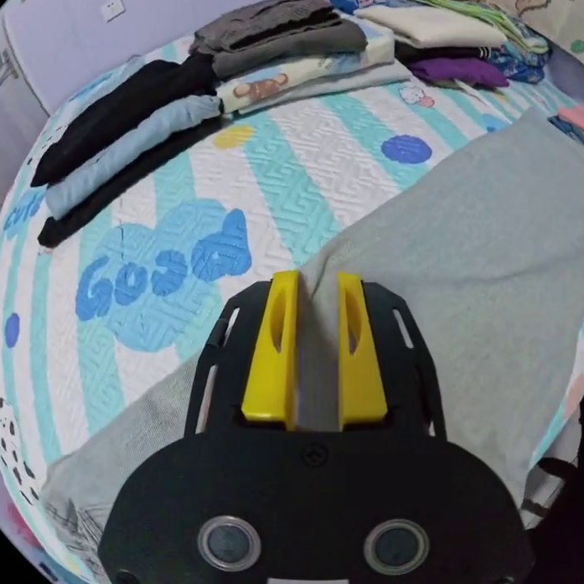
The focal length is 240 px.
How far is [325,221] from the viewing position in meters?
0.275

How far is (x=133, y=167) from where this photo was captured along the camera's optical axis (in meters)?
0.320

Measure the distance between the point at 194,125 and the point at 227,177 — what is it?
0.438 ft

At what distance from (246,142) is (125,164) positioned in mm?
215

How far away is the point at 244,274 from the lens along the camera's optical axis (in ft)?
0.862

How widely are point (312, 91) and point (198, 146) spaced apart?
242mm

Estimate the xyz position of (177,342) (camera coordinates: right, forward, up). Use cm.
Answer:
(-12.9, 24.7, -5.7)

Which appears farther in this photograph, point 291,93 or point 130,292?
point 291,93

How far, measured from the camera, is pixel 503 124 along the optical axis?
0.315m

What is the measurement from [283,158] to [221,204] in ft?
0.380

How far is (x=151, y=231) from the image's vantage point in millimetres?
302

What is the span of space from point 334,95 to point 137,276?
48.6 cm

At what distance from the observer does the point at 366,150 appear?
12.25 inches

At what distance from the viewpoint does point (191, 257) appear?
27.9 cm

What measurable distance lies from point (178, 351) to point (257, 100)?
0.418 m

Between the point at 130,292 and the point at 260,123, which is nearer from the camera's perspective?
the point at 130,292

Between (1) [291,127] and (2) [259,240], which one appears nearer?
(2) [259,240]

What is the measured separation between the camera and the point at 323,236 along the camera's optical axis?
26.8cm

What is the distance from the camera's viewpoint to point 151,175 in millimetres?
339

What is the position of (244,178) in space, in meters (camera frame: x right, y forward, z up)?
(-0.072, 0.310, 0.161)

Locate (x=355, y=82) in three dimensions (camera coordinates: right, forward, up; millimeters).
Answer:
(121, 356, 437)
